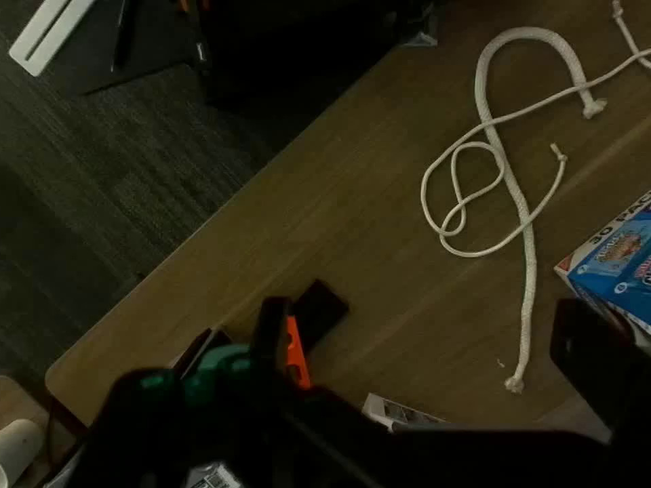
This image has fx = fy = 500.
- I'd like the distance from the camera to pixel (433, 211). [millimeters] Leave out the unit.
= 684
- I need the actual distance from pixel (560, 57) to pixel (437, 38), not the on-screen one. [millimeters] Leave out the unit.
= 160
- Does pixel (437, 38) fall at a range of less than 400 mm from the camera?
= no
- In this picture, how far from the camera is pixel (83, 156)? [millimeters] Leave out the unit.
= 1388
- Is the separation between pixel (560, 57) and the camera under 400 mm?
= no
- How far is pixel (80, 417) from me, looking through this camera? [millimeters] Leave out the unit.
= 780
